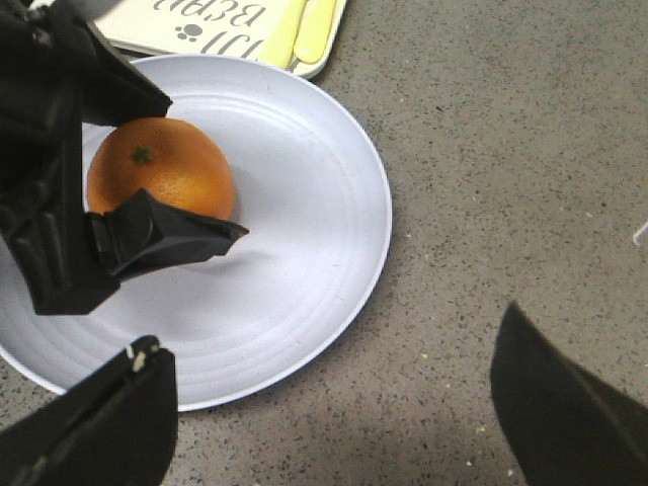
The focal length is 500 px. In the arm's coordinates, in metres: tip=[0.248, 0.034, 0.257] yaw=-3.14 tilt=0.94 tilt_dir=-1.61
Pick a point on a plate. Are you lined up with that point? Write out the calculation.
Plate: pixel (244, 316)
Going straight down, the gripper lands at: (316, 467)
Error right in the image: about -0.039 m
Error up in the image: about 0.074 m
Image right, in the arm's axes = (cos(yaw), sin(yaw)) = (cos(-3.14), sin(-3.14)) = (-1.000, -0.002)
Image up, in the arm's axes = (-sin(yaw), cos(yaw)) = (0.002, -1.000)
Move = error right * image right + error up * image up = -0.039 * (-1.000, -0.002) + 0.074 * (0.002, -1.000) = (0.039, -0.074) m
Goal = tip + move = (0.248, 0.034) + (0.039, -0.074) = (0.287, -0.040) m
Length of the move = sqrt(0.039^2 + (-0.074)^2) = 0.084 m
Lined up (within 0.02 m)? 0.084 >= 0.02, so no
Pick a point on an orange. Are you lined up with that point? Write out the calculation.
Orange: pixel (165, 156)
Going straight down, the gripper lands at: (316, 467)
Error right in the image: about -0.076 m
Error up in the image: about 0.129 m
Image right, in the arm's axes = (cos(yaw), sin(yaw)) = (cos(-3.14), sin(-3.14)) = (-1.000, -0.002)
Image up, in the arm's axes = (-sin(yaw), cos(yaw)) = (0.002, -1.000)
Move = error right * image right + error up * image up = -0.076 * (-1.000, -0.002) + 0.129 * (0.002, -1.000) = (0.076, -0.129) m
Goal = tip + move = (0.248, 0.034) + (0.076, -0.129) = (0.324, -0.095) m
Length of the move = sqrt(0.076^2 + (-0.129)^2) = 0.150 m
Lined up (within 0.02 m)? 0.150 >= 0.02, so no
